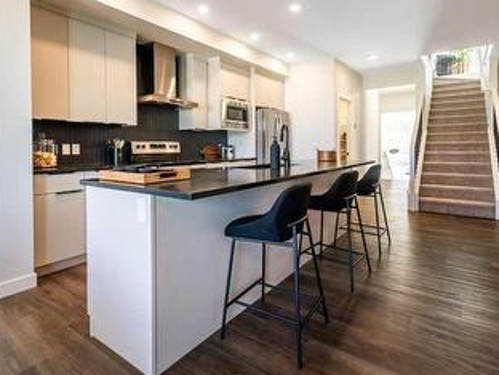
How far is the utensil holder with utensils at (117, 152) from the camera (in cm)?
362.5
